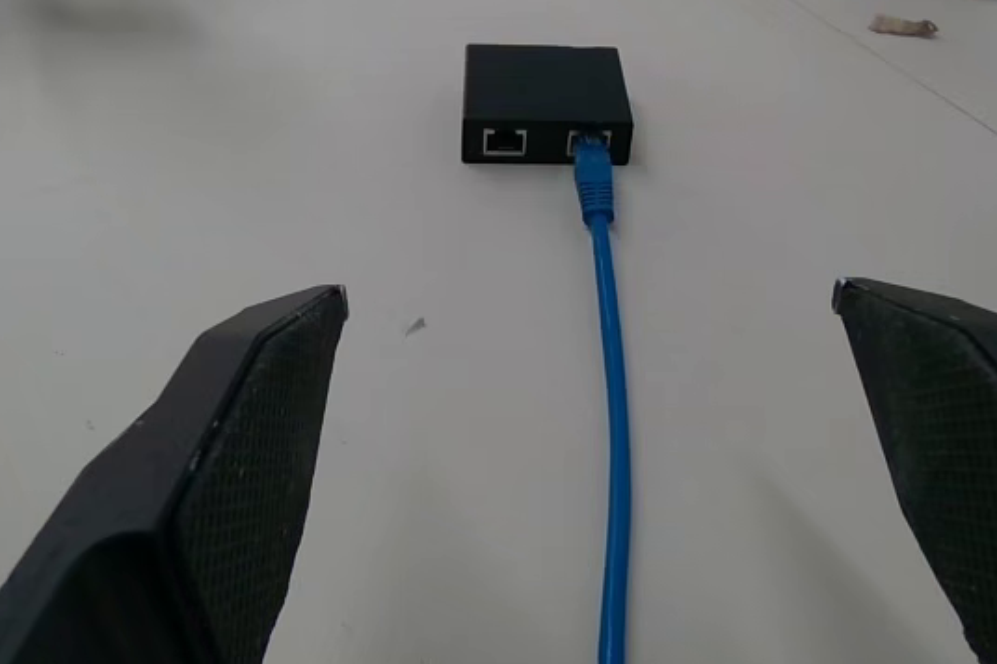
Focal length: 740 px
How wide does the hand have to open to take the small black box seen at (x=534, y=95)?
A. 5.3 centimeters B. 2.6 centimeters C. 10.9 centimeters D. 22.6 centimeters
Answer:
A
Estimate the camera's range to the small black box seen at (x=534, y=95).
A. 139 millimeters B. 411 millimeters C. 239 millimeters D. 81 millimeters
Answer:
C
